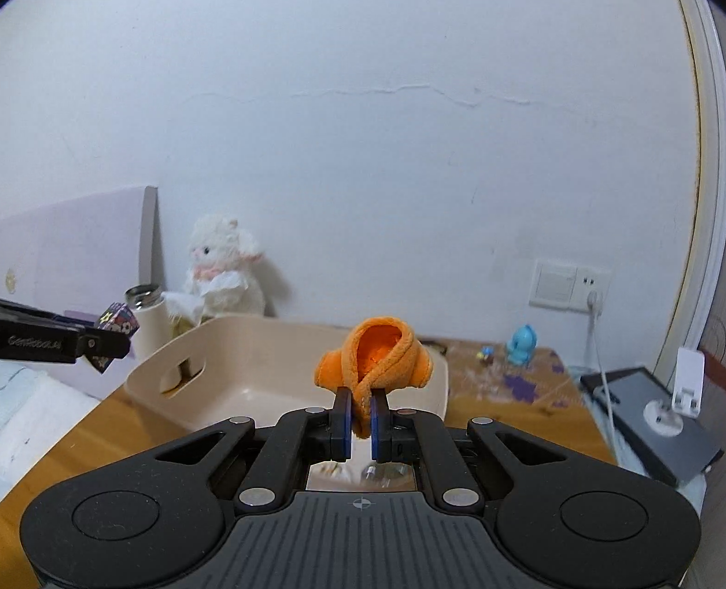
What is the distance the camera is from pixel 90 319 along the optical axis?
2.183 feet

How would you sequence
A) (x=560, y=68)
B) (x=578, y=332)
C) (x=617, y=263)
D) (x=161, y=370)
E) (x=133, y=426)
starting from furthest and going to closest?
(x=578, y=332), (x=617, y=263), (x=560, y=68), (x=133, y=426), (x=161, y=370)

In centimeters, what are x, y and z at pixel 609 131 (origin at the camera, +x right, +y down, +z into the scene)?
(45.6, -31.3, 46.9)

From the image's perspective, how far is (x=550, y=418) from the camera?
1.367 feet

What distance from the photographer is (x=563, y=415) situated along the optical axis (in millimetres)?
423

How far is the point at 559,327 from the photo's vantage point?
1.997 feet

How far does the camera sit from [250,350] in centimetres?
43.7

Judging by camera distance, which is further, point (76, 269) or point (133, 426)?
point (76, 269)

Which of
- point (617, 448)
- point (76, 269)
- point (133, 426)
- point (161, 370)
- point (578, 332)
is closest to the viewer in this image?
point (161, 370)

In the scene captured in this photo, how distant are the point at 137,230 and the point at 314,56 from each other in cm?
49.7

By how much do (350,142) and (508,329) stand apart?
0.45m

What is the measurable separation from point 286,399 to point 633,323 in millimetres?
703

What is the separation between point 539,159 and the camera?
0.52 meters

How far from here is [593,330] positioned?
1.960 ft

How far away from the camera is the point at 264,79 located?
54.1cm

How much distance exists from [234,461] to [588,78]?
732 millimetres

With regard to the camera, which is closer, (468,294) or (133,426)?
(133,426)

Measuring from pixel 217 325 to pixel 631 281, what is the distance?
0.75m

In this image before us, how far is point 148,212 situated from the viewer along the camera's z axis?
0.63 metres

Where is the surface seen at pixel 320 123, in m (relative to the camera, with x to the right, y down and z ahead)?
(-0.075, -0.305, 0.560)

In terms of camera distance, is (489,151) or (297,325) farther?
(489,151)

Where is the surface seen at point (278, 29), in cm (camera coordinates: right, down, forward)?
(-15.8, -51.0, 50.1)

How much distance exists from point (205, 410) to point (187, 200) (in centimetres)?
46.0
